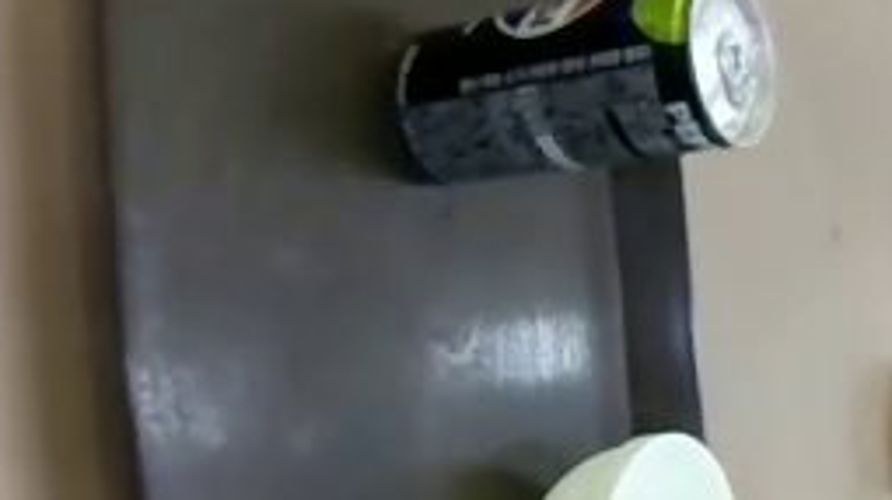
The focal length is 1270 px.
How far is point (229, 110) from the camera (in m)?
0.36
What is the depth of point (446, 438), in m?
0.43
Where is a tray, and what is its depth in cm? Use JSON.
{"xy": [376, 354], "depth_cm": 41.1}
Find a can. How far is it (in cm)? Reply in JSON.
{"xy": [585, 82], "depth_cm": 36.2}
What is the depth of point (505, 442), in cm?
45.8
